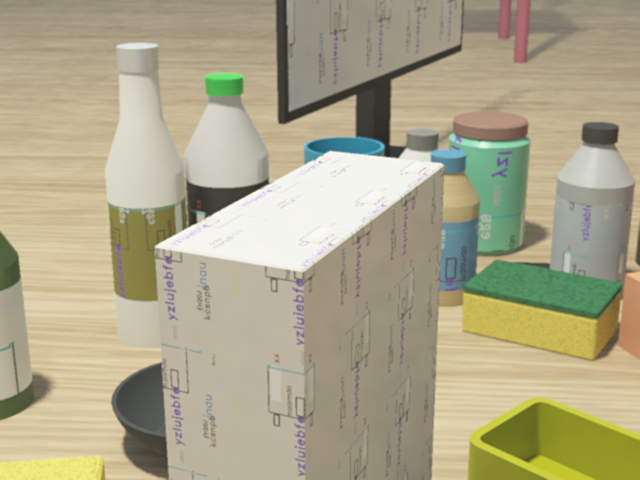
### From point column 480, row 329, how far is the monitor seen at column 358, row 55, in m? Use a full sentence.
The monitor seen at column 358, row 55 lies at a distance from point column 480, row 329 of about 0.443 m.

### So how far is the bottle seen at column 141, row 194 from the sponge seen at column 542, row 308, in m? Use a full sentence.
The estimated distance from the sponge seen at column 542, row 308 to the bottle seen at column 141, row 194 is 0.317 m.

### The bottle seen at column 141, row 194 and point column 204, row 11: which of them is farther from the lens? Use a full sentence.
Between point column 204, row 11 and the bottle seen at column 141, row 194, the one that lies farther from the camera is point column 204, row 11.

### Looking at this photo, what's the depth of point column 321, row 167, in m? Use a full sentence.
In camera coordinates, point column 321, row 167 has a depth of 0.451 m.

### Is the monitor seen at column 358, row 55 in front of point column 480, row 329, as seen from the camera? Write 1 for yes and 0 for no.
0

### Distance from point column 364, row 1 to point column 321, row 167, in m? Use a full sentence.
Point column 321, row 167 and point column 364, row 1 sit about 0.701 m from each other.

